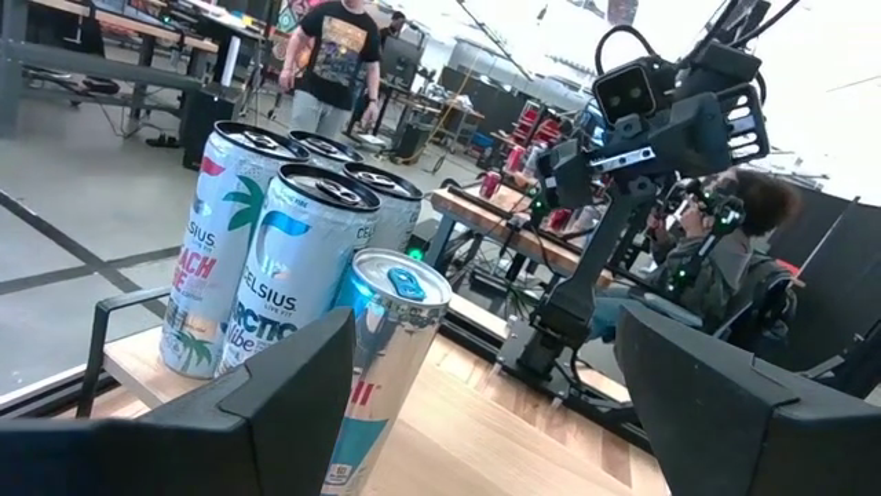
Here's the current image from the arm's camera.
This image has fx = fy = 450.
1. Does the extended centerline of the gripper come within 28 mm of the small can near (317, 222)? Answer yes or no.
No
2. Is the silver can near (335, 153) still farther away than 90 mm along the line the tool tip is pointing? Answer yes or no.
Yes
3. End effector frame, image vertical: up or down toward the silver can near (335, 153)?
In the camera picture, the vertical way to aim at the silver can near (335, 153) is up.
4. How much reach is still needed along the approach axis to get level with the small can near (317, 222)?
The along-axis distance from the fingertips to the small can near (317, 222) works out to 103 mm.
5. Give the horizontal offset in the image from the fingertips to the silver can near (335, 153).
The horizontal offset in the image from the tool tip to the silver can near (335, 153) is 85 mm left.
